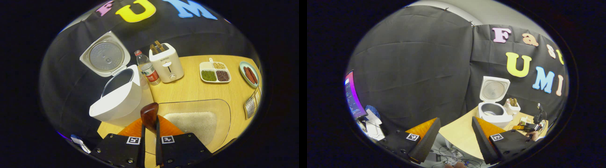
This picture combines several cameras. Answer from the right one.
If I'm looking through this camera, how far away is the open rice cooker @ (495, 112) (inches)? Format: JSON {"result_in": 25.0}
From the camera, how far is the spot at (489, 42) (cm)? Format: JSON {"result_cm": 86.7}
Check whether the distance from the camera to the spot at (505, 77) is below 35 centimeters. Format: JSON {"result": false}
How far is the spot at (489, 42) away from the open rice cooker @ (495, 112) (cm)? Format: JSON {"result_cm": 106.4}
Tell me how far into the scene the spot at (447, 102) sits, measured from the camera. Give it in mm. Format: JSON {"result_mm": 974}
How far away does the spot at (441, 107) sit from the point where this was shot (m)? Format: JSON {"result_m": 0.926}
